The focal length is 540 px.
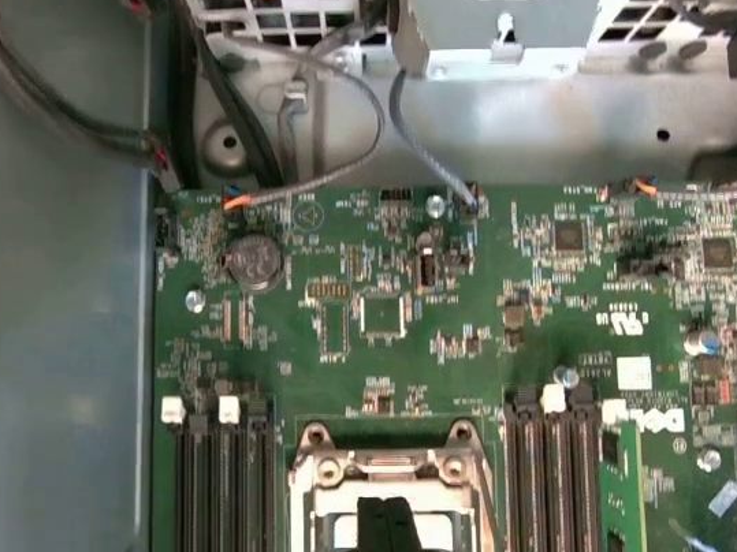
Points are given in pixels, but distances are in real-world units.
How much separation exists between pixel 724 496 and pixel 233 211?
21.3 cm

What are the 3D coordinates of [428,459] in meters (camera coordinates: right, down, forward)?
(0.022, 0.068, 0.197)

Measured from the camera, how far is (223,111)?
237 millimetres

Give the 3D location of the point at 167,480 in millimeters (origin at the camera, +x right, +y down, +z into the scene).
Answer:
(-76, 77, 198)

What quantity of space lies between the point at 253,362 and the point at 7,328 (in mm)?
95

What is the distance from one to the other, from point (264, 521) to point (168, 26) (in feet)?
0.68

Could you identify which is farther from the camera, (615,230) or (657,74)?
(657,74)

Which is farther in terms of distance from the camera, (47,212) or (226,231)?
(226,231)

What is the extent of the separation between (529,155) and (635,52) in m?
0.07

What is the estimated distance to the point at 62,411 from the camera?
14.6 centimetres

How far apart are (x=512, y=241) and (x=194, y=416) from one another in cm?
13.6

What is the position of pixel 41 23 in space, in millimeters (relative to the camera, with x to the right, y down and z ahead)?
(-85, -66, 140)

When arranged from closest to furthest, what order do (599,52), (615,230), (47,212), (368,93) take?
(47,212) → (368,93) → (615,230) → (599,52)

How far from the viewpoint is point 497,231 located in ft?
0.70

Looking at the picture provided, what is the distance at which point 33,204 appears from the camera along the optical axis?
136mm

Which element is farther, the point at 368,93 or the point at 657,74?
the point at 657,74

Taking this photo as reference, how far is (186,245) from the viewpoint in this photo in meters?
0.21

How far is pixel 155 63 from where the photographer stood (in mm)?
220

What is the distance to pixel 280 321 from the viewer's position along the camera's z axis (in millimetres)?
209

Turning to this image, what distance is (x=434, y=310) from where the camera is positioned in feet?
0.69

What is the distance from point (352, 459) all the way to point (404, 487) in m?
0.02

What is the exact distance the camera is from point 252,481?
0.20 metres

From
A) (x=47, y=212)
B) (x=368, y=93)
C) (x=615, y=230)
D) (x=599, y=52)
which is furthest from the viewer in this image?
(x=599, y=52)
